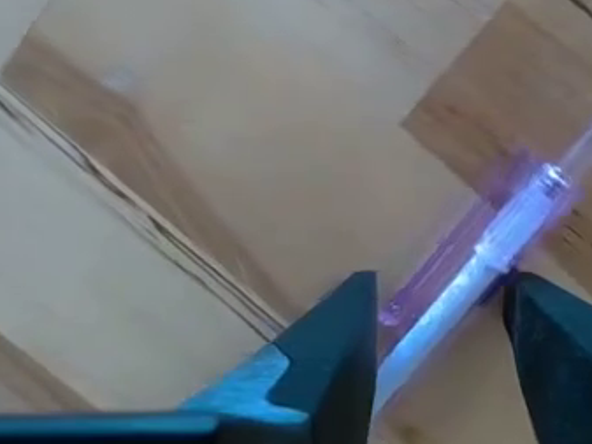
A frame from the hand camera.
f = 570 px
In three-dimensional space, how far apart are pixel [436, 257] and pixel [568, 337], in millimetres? 30 mm
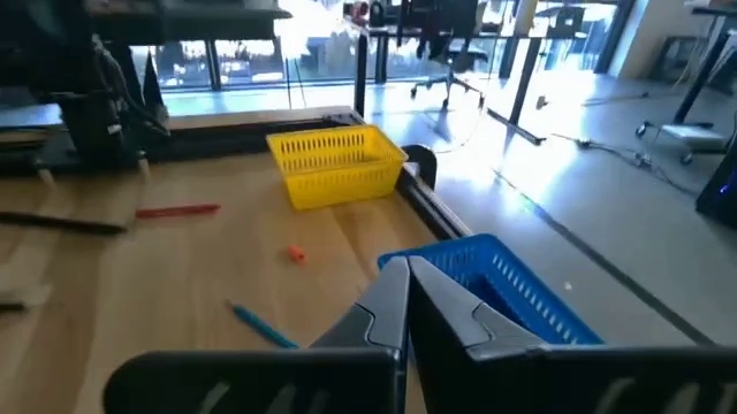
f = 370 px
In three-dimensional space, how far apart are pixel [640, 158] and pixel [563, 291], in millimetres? 1770 mm
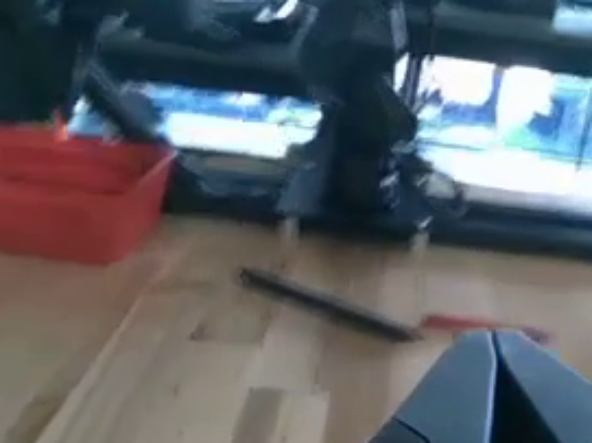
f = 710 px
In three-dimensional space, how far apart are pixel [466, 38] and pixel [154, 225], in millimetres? 556 mm
